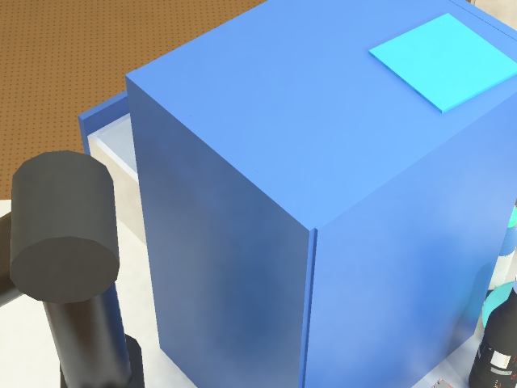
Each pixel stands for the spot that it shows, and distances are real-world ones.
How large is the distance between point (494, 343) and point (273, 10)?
489 mm

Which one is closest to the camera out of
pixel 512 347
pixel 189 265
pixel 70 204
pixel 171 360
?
pixel 70 204

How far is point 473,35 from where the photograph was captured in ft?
3.170

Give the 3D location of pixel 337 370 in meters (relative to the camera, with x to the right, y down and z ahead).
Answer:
(0.086, 0.192, 1.022)

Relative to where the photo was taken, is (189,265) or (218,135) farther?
(189,265)

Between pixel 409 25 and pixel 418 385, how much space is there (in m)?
0.511

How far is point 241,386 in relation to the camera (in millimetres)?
1113

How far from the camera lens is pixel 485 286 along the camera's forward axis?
121.6 centimetres

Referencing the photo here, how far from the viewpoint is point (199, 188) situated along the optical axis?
3.033 feet

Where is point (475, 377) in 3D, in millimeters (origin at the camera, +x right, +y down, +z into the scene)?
(282, 239, 1224)

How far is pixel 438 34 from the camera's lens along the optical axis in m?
0.967

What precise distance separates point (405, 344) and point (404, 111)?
0.352 m

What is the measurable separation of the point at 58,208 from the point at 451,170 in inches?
14.77

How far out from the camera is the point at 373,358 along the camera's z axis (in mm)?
1080

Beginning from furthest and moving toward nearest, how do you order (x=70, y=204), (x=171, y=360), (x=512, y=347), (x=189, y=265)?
(x=171, y=360) > (x=512, y=347) > (x=189, y=265) > (x=70, y=204)

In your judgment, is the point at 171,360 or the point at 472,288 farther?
the point at 171,360

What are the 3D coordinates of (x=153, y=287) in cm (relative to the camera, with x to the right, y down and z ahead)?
(-13.1, 11.7, 118.0)

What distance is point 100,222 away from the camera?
33.40 inches

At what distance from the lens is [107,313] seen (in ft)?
3.127

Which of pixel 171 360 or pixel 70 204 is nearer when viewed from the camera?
pixel 70 204

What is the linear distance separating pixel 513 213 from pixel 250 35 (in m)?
0.486

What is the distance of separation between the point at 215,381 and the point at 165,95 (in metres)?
0.430

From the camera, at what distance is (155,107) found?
90.9 centimetres
